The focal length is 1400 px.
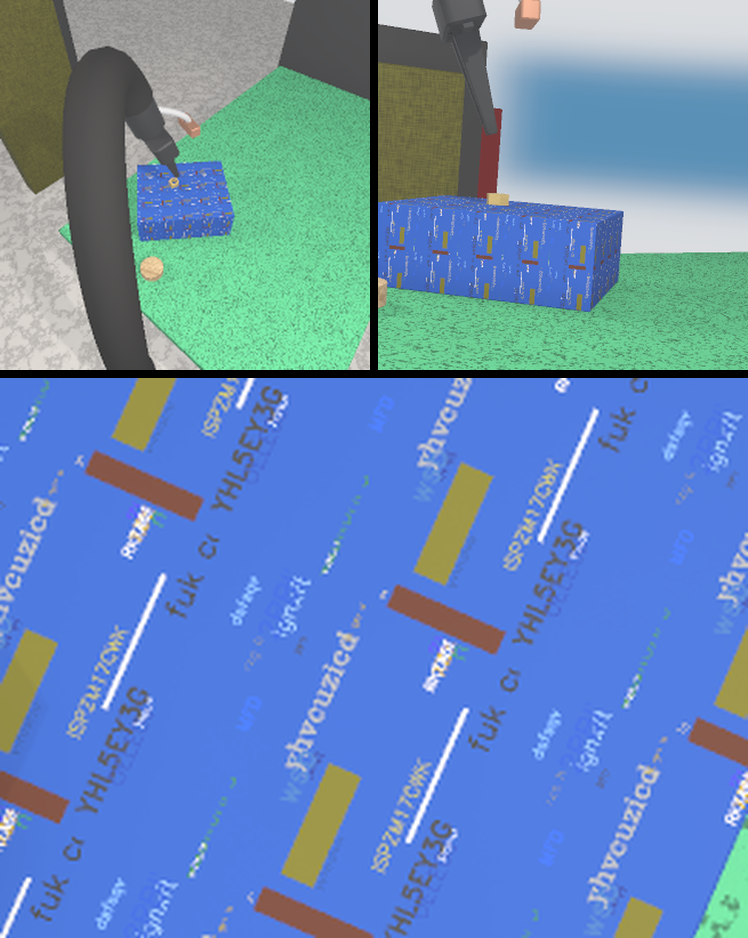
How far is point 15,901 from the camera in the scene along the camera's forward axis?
0.696 feet

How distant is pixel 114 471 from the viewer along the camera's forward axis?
219 mm

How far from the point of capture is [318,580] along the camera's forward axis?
0.22 meters

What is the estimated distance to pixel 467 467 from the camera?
0.747ft

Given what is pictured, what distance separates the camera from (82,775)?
21.5 cm

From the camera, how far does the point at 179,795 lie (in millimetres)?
217

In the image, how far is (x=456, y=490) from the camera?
22.7 cm

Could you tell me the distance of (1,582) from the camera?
215mm
